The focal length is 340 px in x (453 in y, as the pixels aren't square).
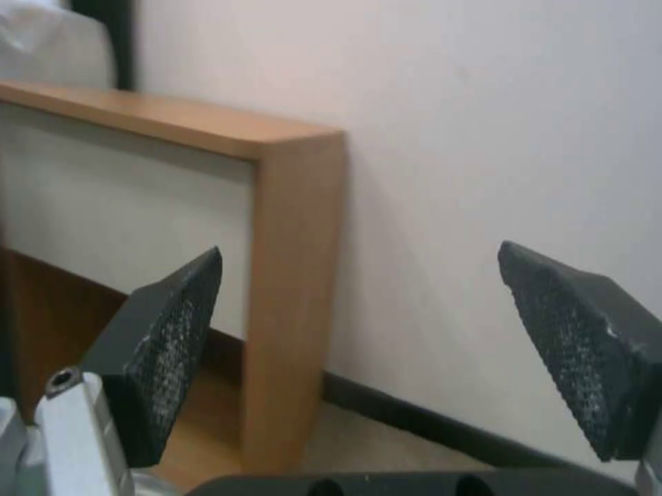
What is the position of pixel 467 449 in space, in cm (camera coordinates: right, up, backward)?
(28.1, -31.3, -68.5)

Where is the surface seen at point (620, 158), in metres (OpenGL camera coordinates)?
(0.448, 0.104, -0.512)

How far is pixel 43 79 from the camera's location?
0.538 m

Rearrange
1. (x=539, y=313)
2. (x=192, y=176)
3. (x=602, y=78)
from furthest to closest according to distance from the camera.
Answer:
(x=602, y=78), (x=192, y=176), (x=539, y=313)

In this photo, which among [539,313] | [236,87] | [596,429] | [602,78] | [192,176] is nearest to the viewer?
[596,429]

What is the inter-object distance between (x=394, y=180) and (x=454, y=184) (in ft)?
0.339

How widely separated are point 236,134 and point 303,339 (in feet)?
0.967

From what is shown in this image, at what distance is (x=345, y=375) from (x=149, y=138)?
53.0cm

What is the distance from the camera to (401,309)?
66.3cm

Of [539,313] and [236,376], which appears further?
[236,376]

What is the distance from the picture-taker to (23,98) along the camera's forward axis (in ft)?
1.243

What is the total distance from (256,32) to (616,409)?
67.6 cm

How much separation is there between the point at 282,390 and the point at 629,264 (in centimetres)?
58.0

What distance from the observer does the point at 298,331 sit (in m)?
0.519

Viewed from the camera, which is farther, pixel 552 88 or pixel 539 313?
pixel 552 88

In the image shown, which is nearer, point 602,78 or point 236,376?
point 602,78

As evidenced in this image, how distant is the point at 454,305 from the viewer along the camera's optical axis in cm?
63.3

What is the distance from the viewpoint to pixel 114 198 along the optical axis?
383mm

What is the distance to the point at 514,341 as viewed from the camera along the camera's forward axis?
61.9cm

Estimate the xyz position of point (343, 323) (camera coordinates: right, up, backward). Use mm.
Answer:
(25, -119, -704)

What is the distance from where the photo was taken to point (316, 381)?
0.676 m

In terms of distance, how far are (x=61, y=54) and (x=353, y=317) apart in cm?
63.1

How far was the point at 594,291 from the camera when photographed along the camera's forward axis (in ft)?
0.299
